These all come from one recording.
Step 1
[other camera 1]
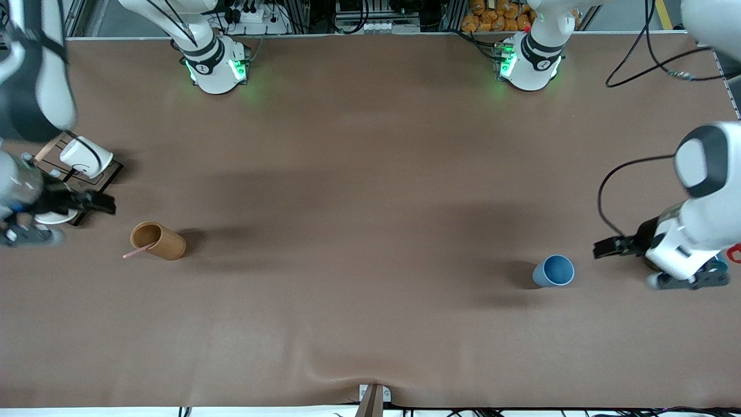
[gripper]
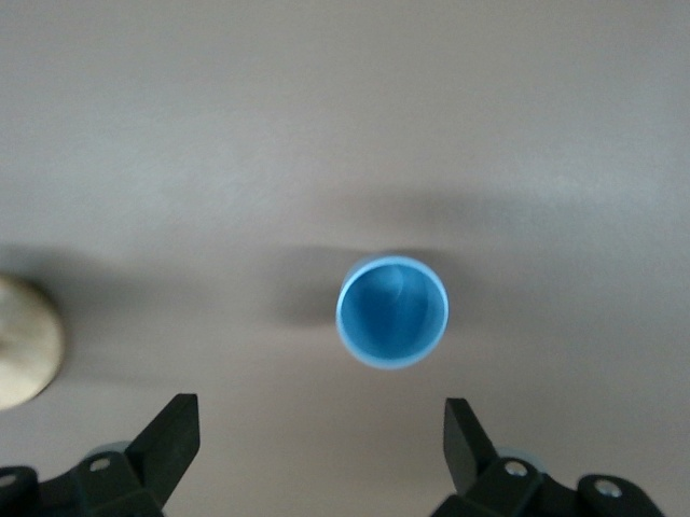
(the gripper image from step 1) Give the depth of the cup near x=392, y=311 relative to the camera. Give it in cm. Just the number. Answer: 38.1
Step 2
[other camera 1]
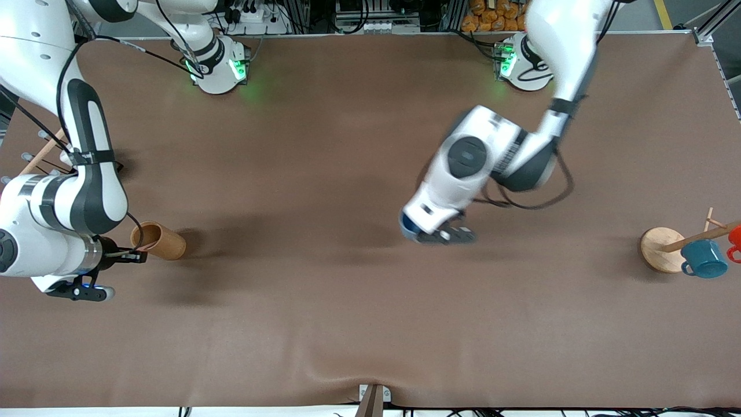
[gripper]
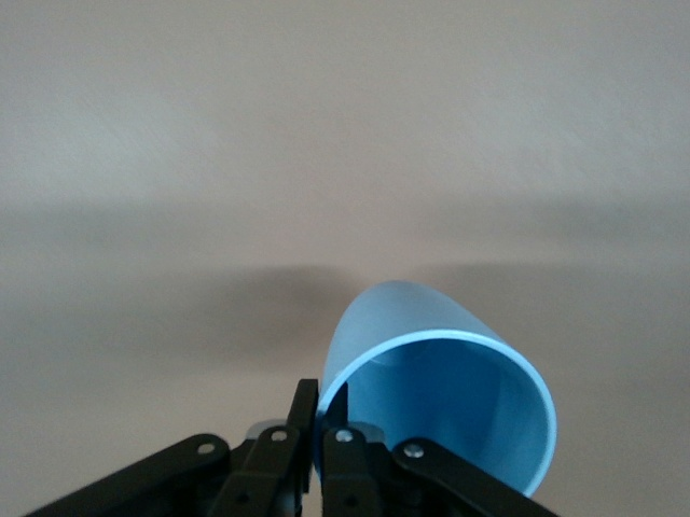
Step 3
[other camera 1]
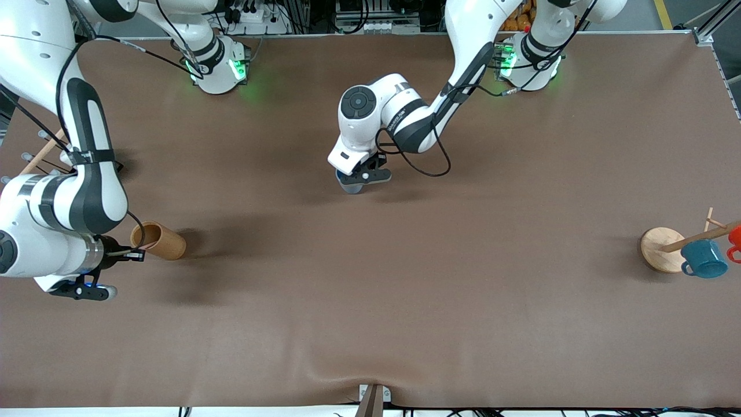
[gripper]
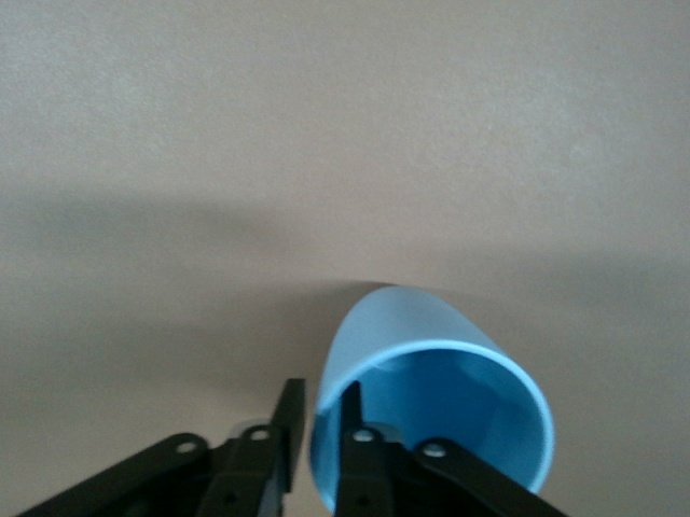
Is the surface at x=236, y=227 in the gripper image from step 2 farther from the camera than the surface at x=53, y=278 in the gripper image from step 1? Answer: no
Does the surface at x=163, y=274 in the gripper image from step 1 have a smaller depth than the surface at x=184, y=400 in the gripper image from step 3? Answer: no
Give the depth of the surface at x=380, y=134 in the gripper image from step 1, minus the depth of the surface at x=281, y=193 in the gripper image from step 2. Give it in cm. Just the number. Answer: 6.9
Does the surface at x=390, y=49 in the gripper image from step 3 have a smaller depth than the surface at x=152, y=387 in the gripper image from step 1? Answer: yes
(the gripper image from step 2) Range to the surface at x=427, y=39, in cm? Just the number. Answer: 27.5
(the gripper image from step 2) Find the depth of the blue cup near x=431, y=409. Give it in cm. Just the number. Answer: 20.5
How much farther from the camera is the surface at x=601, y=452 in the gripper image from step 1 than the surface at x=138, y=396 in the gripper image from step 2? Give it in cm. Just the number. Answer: 9.9
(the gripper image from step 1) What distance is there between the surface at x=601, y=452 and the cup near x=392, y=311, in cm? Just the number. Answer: 26.8
